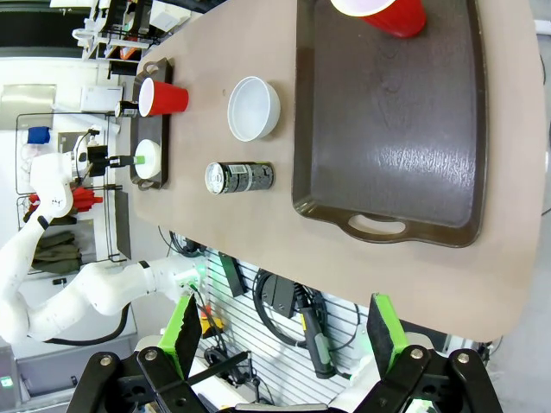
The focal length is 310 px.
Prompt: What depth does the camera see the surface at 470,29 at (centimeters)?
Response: 29.0

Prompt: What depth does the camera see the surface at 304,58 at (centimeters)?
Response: 46.4

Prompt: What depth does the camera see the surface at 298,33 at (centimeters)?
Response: 45.5

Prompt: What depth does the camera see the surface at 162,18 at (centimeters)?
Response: 218.1

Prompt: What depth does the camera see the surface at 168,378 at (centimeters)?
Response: 8.1

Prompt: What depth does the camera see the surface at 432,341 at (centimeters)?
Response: 49.6

